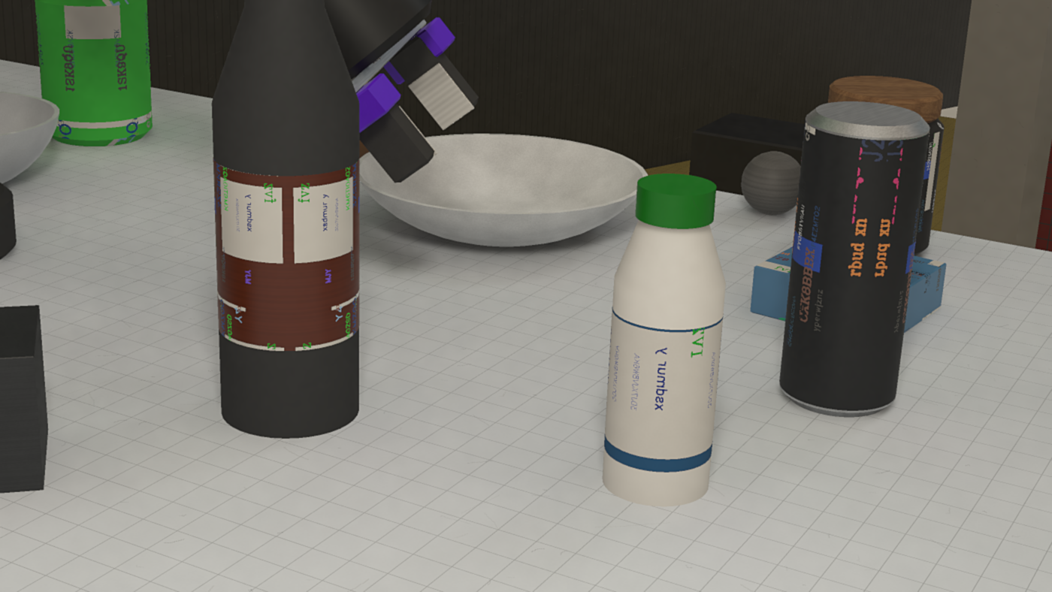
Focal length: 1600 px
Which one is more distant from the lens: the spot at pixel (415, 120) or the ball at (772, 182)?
The spot at pixel (415, 120)
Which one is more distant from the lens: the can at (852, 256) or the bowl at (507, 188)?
The bowl
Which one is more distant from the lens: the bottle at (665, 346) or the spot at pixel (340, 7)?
The spot at pixel (340, 7)
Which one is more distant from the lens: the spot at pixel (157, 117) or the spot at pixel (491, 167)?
The spot at pixel (157, 117)
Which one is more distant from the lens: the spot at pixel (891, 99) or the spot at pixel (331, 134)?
The spot at pixel (891, 99)
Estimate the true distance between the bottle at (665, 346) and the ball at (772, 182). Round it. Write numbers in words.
Forty centimetres
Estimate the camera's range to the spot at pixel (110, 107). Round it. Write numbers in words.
One hundred nine centimetres
